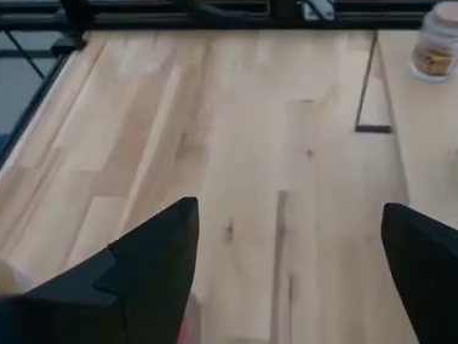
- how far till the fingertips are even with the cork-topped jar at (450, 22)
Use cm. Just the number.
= 24.0
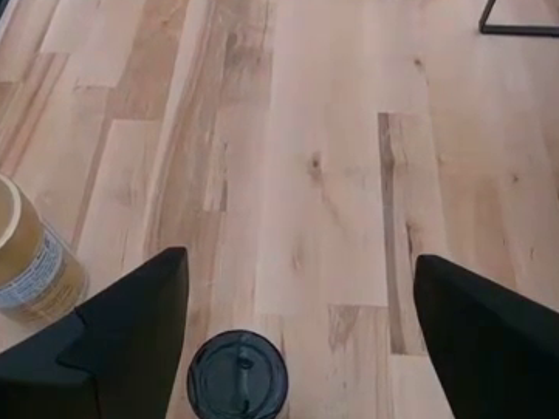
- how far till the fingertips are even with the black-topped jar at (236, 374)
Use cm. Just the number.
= 8.0
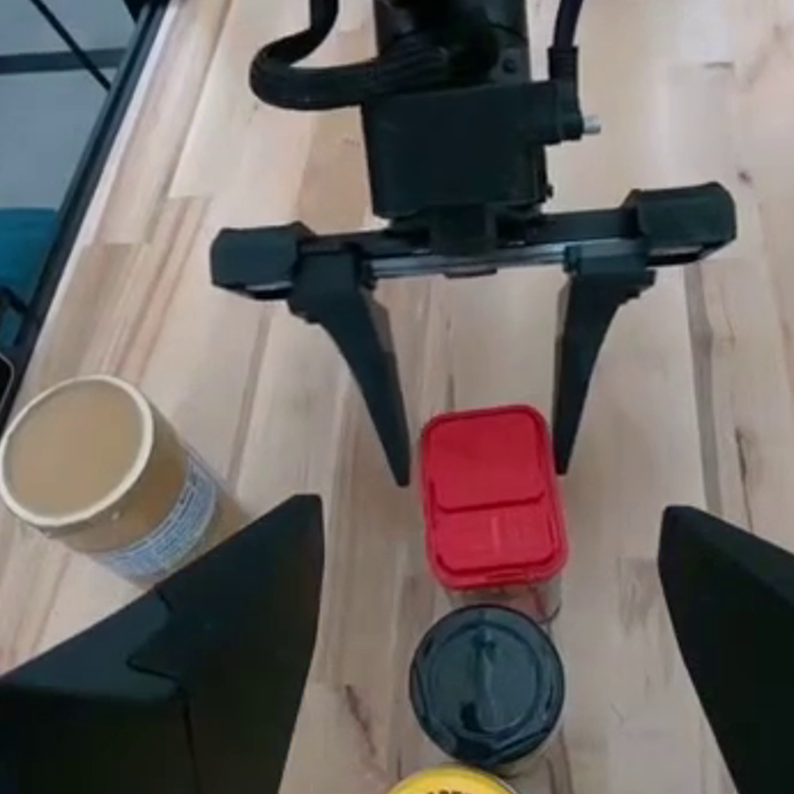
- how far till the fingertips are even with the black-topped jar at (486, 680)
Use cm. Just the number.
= 7.5
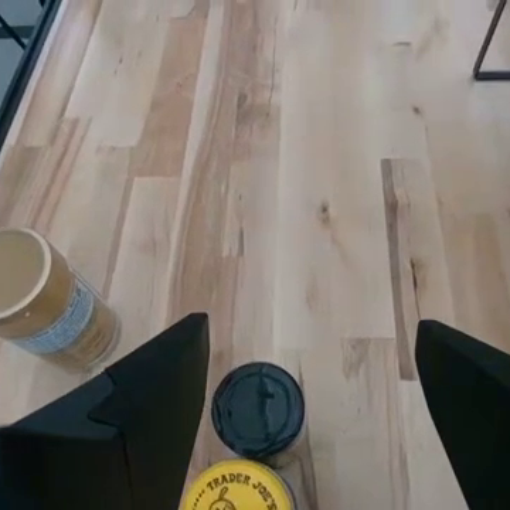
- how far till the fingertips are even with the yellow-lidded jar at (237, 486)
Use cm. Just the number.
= 5.4
